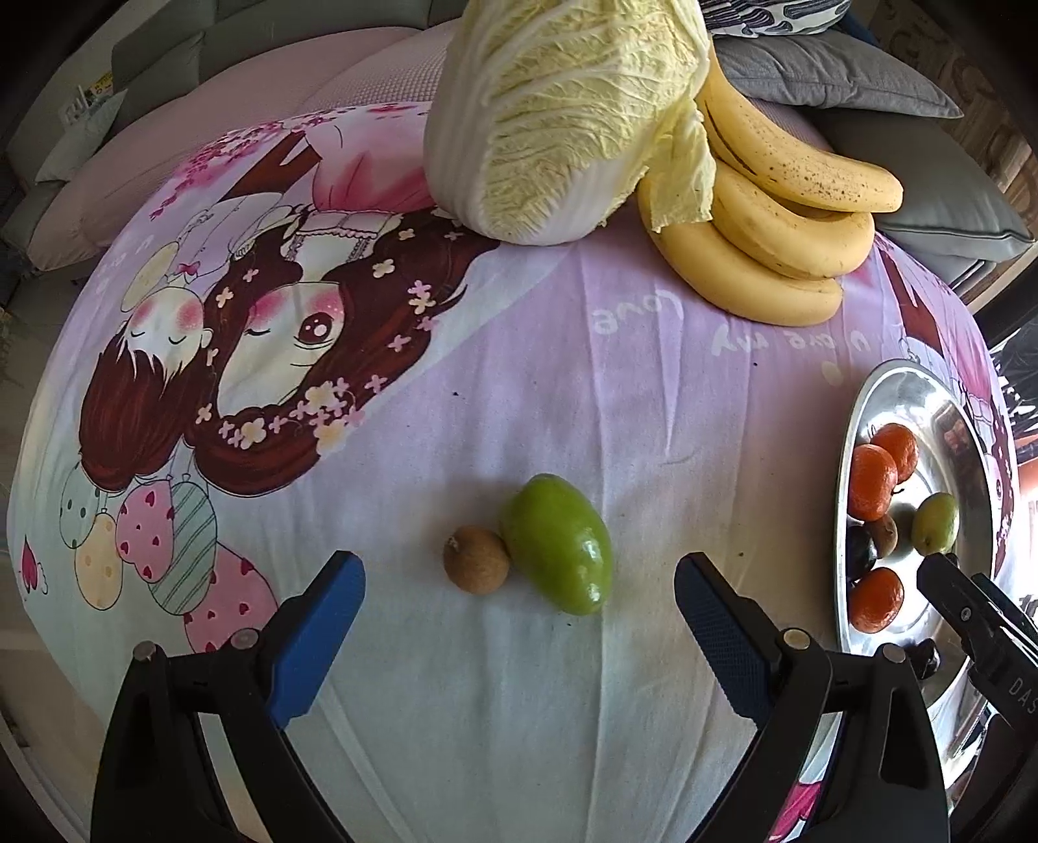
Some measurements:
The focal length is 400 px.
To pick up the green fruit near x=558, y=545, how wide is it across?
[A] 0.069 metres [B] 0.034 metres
[B] 0.034 metres
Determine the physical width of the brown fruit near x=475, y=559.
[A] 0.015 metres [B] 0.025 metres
[B] 0.025 metres
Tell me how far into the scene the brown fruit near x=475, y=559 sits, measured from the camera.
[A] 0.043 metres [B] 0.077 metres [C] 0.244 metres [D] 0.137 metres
[D] 0.137 metres
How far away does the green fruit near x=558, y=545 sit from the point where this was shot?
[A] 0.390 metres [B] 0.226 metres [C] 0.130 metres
[C] 0.130 metres
